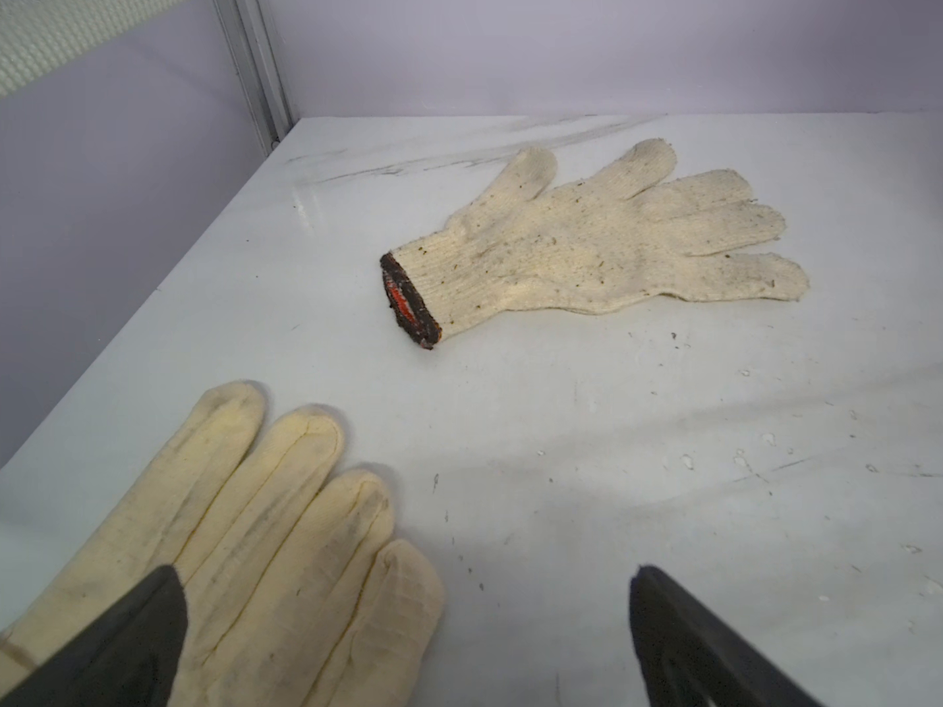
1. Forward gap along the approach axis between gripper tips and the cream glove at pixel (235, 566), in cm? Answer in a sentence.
Looking down the gripper's axis, the fingertips are behind the cream glove at pixel (235, 566) by 4.6 centimetres.
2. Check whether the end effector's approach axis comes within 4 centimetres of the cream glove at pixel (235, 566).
No
